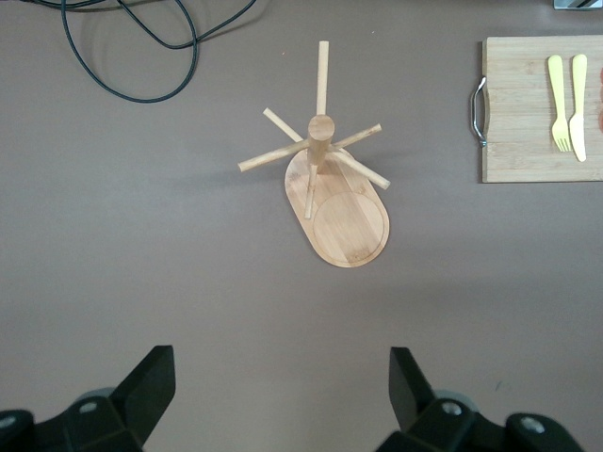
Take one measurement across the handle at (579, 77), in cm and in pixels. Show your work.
Real size ≈ 9.4 cm
Edges: (579, 55), (579, 113)
Apparent size = 113 - 55 = 58 px
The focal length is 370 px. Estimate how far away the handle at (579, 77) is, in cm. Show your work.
Distance = focal length · real size / apparent size = 370 · 9.4 / 58 = 60.0 cm
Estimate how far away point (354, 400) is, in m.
0.641
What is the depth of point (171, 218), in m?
0.625
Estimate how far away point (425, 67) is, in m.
0.616
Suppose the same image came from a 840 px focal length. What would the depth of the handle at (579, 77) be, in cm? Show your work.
Distance = focal length · real size / apparent size = 840 · 9.4 / 58 = 136.1 cm
